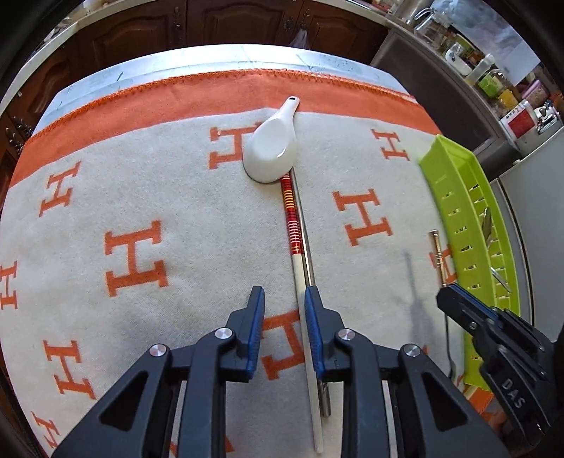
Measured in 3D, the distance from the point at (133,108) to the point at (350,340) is 257 millimetres.
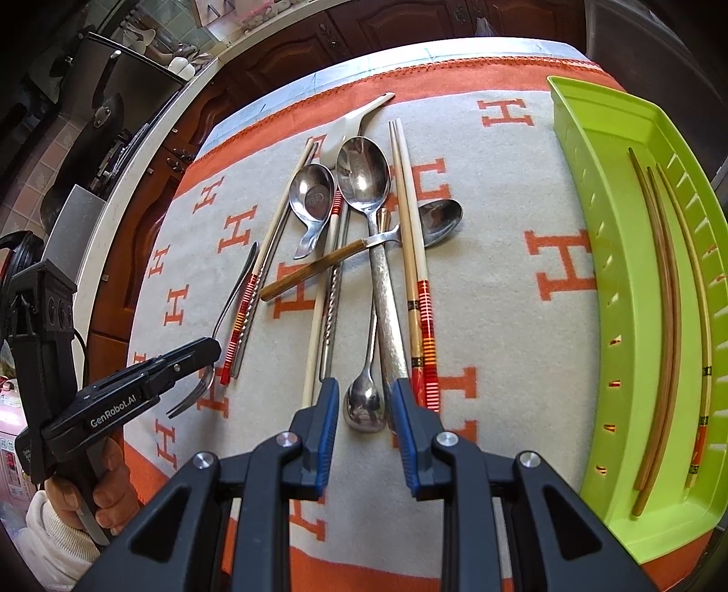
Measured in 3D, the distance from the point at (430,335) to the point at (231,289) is 171 millimetres.
